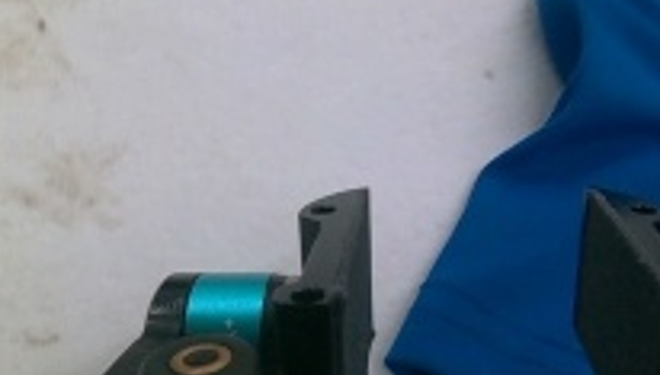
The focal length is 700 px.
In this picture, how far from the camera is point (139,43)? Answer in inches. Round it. around 7 in
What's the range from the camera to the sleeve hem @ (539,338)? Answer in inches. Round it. around 5 in
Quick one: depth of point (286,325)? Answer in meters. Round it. around 0.08 m
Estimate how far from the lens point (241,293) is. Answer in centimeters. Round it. around 8 cm
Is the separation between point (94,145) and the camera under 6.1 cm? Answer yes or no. no
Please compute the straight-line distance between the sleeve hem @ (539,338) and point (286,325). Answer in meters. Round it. around 0.08 m
